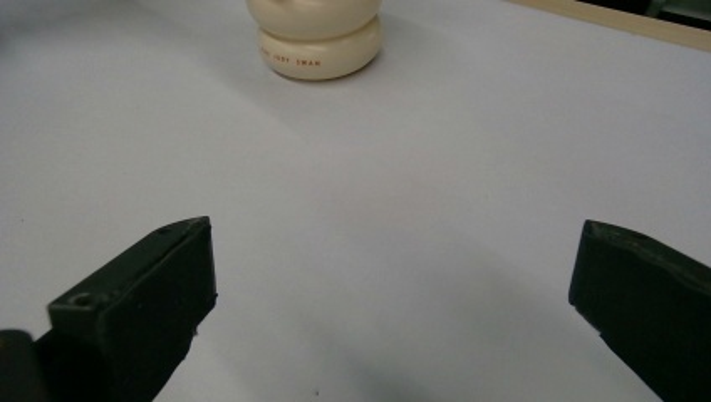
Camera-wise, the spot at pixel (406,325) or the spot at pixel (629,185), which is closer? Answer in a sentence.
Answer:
The closer one is the spot at pixel (406,325).
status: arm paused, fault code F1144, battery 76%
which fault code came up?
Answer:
F1144
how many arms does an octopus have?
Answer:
An octopus has eight arms.
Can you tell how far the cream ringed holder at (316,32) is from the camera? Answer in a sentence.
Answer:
I'd estimate 25.1 cm.
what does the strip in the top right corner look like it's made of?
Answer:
It looks like light-coloured wood.
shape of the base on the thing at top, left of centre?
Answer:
round, like a thick ring
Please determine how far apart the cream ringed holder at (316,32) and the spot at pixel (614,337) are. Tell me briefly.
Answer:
Looks like 24.2 cm.
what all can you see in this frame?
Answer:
A cream object with small red lettering on its base, a white surface, a light strip of edging at the top right, and two dark gripper fingers.
